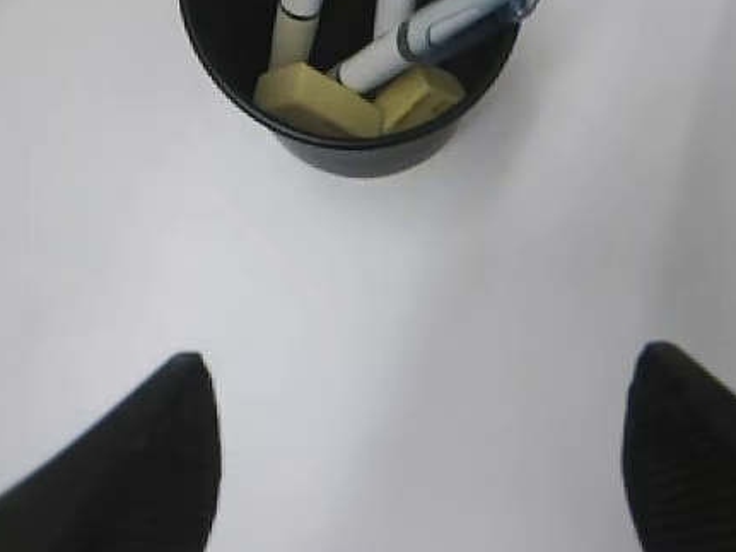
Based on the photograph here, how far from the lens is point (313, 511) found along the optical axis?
0.300 metres

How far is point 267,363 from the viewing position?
0.298 metres

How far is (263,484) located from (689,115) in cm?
19.9

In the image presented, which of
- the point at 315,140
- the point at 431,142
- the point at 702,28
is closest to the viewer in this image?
the point at 315,140

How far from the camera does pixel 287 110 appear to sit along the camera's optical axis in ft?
0.754

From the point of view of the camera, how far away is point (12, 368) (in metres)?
0.300

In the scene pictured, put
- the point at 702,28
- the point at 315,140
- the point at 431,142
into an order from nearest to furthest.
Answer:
the point at 315,140 → the point at 431,142 → the point at 702,28

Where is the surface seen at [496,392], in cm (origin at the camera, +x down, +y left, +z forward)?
(4.1, -4.5, 29.6)

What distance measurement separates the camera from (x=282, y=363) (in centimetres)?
29.8

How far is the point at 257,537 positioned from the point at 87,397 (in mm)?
75

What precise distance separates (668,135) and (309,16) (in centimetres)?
14.3

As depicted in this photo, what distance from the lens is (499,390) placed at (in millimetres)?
296

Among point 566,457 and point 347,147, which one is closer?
point 347,147

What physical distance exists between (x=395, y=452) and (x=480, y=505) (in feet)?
0.117

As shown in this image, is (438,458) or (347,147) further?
(438,458)

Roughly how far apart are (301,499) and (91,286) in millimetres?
103

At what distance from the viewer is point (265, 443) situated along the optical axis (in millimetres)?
299

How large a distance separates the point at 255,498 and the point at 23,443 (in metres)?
0.081

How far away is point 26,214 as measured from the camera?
0.298 m

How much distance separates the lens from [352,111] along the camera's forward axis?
23.9 centimetres

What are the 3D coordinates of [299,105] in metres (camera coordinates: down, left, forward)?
(-0.046, 0.018, 0.228)

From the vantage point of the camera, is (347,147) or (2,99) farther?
(2,99)

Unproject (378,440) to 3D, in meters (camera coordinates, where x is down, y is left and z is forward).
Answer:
(0.057, -0.004, 0.298)
